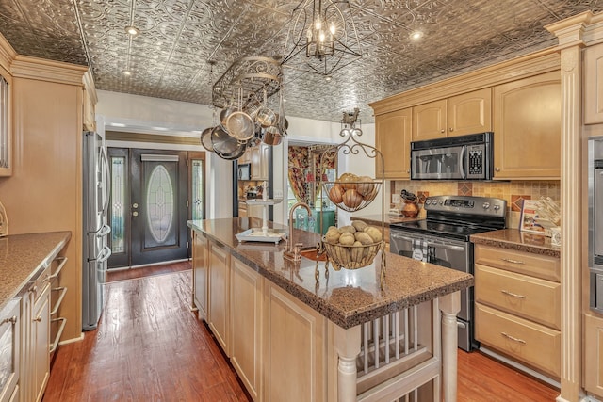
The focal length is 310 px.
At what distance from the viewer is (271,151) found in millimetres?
4895

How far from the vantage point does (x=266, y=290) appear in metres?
1.59

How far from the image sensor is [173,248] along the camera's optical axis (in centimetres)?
544

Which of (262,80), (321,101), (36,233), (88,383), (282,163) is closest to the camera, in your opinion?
(88,383)

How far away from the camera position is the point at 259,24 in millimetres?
2209

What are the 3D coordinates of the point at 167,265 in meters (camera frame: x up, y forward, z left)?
(-1.10, 5.22, 2.27)

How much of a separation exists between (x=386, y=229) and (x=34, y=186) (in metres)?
3.21

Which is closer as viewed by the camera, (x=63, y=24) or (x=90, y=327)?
(x=63, y=24)

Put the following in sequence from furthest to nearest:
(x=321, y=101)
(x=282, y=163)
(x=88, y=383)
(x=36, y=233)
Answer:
(x=282, y=163)
(x=321, y=101)
(x=36, y=233)
(x=88, y=383)

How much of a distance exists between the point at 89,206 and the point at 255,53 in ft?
6.49

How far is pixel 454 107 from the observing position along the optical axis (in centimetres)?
297

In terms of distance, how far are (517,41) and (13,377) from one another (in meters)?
3.82

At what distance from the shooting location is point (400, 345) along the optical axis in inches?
55.9

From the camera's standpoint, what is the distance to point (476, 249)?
2.44 meters

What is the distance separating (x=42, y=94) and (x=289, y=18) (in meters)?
2.06

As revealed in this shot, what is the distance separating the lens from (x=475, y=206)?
3.02 m

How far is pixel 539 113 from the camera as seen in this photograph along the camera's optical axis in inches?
93.6

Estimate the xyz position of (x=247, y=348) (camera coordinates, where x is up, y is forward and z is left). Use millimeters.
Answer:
(-884, 1849, 324)

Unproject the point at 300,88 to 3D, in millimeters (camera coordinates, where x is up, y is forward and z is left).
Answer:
(1341, 3670, 17)

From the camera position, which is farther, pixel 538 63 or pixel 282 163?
pixel 282 163

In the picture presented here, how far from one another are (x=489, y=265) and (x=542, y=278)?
0.34 metres

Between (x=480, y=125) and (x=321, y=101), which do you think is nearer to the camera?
(x=480, y=125)

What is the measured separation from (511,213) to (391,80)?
1.82 meters
